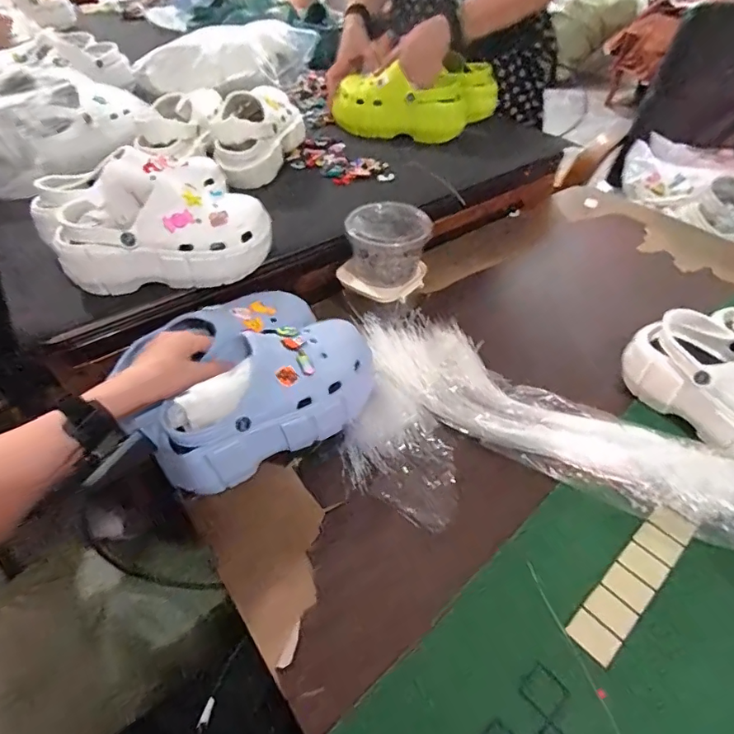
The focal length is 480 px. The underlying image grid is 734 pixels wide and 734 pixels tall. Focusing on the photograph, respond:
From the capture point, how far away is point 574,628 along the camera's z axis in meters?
0.425

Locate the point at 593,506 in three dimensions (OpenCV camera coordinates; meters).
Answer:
(0.242, 0.150, 0.520)

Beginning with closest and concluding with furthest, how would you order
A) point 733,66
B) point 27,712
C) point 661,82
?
1. point 27,712
2. point 733,66
3. point 661,82

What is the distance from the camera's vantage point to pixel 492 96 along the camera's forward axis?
95.2cm

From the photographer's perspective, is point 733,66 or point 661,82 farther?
point 661,82

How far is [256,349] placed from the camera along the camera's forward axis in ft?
1.696

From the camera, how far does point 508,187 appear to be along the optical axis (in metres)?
0.896

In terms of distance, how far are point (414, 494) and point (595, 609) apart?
0.191 metres

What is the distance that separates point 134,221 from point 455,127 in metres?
0.623

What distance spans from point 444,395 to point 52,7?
6.112ft

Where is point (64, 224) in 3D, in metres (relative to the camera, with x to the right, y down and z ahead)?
(-0.347, -0.163, 0.546)

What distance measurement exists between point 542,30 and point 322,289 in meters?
0.761

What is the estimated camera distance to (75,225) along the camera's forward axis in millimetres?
548

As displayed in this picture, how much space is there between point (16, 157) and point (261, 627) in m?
0.826

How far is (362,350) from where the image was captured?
54.6 cm

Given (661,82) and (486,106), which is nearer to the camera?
(486,106)

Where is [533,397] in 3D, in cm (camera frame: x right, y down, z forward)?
(18.7, 3.4, 54.6)

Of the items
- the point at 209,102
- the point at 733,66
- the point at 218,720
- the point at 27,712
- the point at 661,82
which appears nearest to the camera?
the point at 218,720

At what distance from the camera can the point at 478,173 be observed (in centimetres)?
92.2

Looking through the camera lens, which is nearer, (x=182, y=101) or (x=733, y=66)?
(x=182, y=101)

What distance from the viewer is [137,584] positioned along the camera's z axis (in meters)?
0.749

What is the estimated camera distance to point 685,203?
95.5 centimetres

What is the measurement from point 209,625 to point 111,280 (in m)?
0.536
